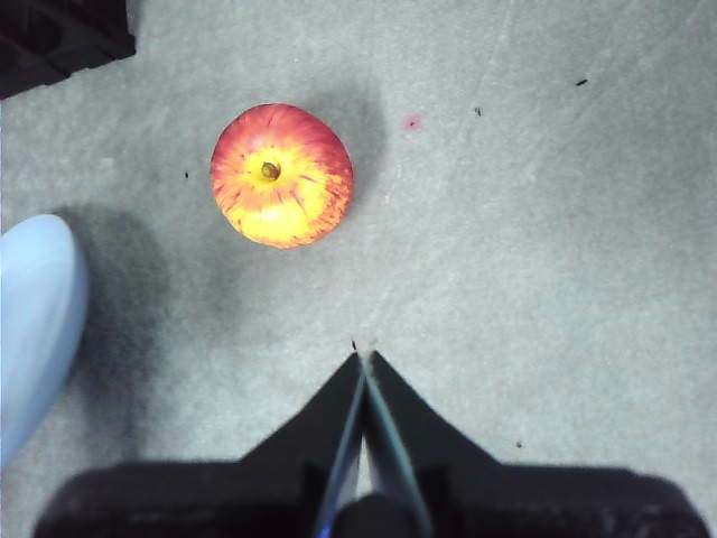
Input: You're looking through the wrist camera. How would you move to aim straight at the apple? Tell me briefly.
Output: That's 4.2 centimeters left and 2.5 centimeters up.
